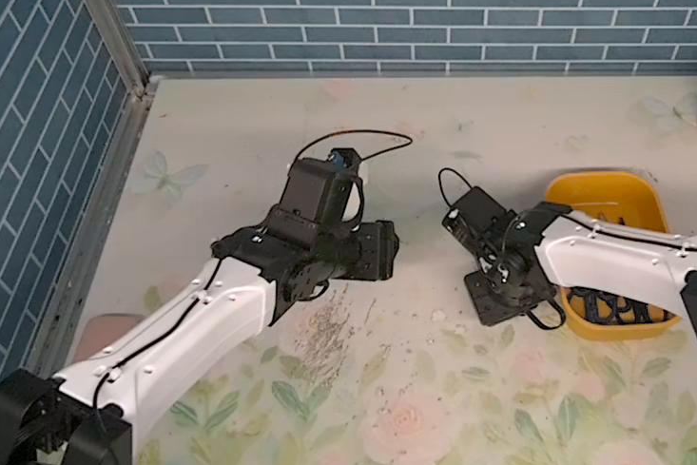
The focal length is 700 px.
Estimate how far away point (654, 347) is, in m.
0.922
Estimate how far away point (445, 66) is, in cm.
126.4
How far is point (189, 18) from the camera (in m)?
1.175
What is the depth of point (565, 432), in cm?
85.3
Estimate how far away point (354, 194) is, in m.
0.712
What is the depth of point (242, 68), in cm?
127.1
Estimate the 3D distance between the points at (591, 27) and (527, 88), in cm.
15.2
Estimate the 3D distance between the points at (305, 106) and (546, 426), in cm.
63.7
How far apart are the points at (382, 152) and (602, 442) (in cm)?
44.2
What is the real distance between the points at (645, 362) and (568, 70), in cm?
55.4
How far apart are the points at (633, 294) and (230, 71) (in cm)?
90.3
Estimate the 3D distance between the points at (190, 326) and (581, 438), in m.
0.536
